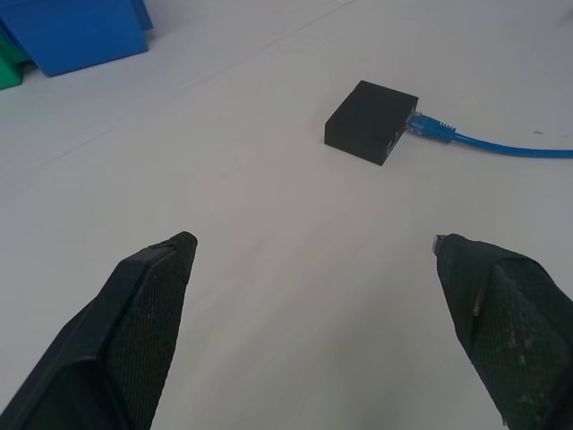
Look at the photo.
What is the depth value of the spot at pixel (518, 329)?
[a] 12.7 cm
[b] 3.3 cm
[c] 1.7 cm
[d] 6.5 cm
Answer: [d]
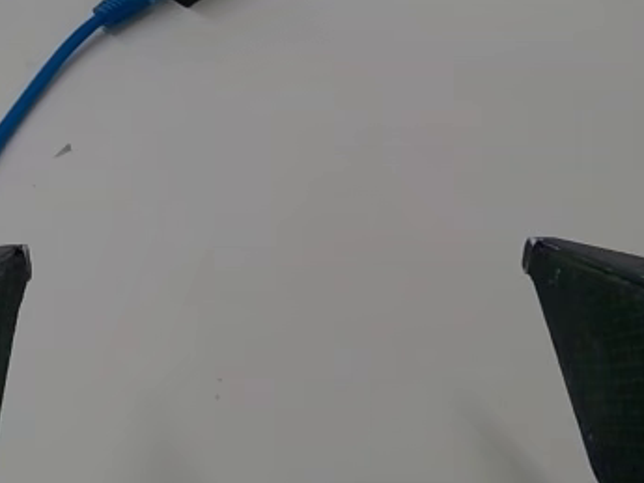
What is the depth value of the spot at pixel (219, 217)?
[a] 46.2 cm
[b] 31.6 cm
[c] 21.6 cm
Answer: [c]
